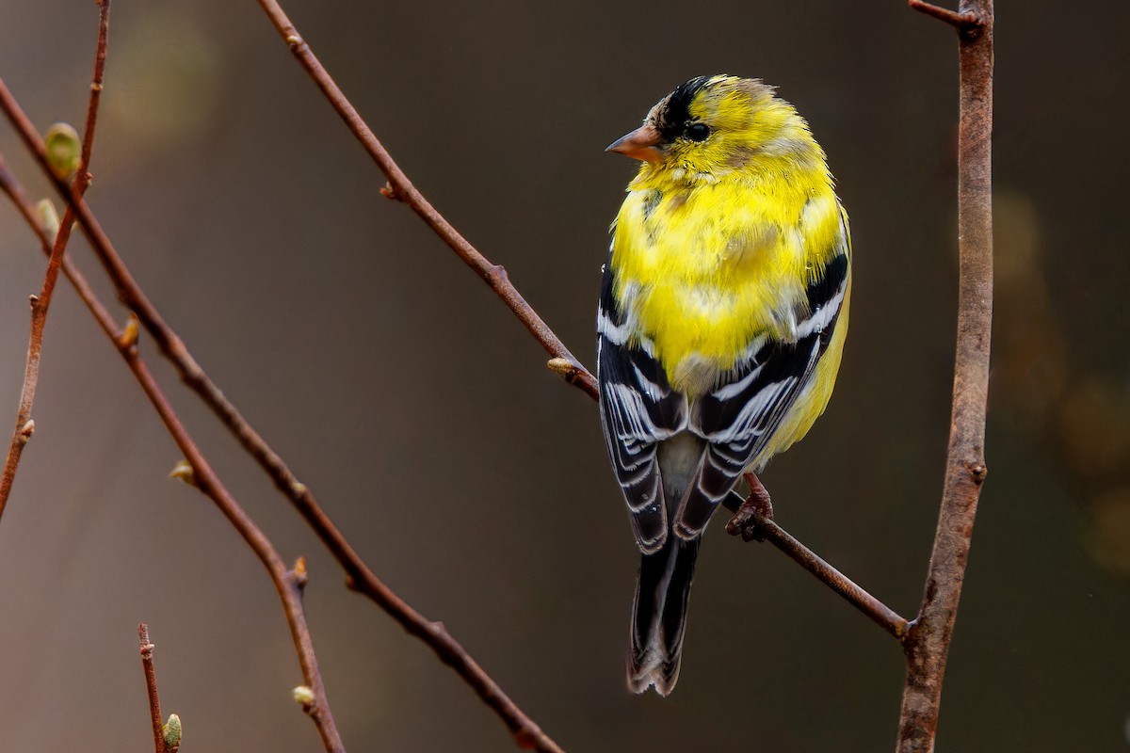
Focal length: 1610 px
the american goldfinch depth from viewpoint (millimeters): 301
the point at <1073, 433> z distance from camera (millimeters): 346
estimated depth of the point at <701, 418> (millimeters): 292
